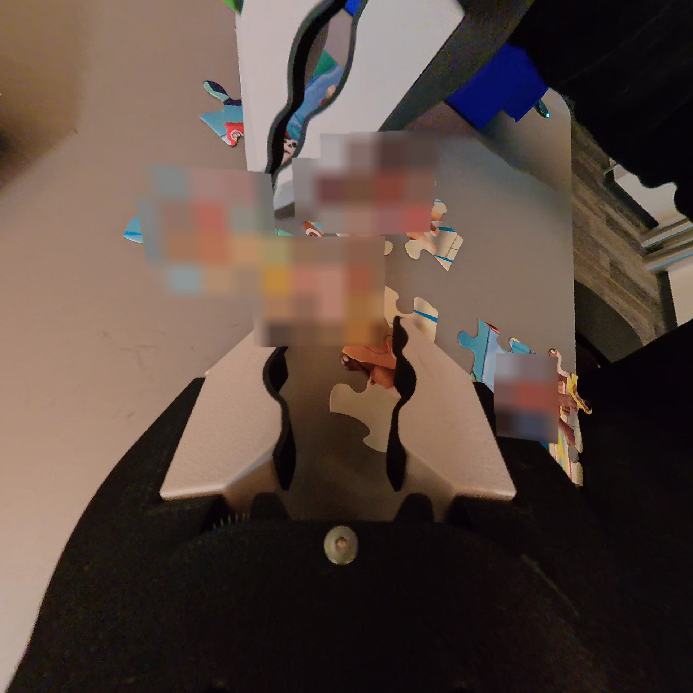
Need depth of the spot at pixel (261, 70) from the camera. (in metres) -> Roughly 0.102 metres.
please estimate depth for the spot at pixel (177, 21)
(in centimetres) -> Somewhere near 17.2 centimetres.
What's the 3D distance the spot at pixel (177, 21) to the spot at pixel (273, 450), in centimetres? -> About 25.4 centimetres.
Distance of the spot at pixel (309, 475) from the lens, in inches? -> About 5.4 inches.
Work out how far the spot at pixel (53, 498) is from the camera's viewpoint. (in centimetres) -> It's about 10.0 centimetres away.
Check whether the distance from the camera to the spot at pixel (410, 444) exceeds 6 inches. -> No
